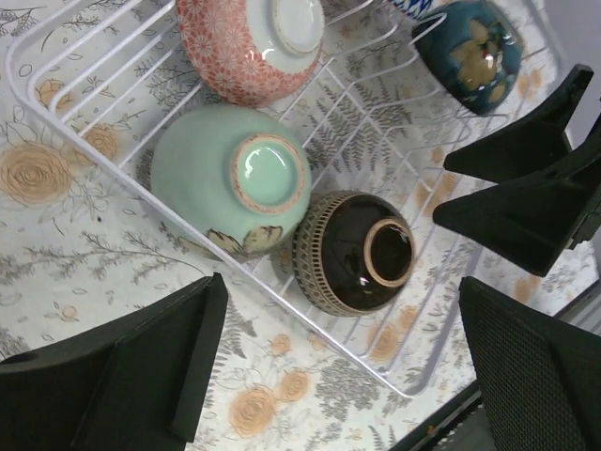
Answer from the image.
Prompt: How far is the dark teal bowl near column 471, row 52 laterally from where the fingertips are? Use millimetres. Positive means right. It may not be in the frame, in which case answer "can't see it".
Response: 116

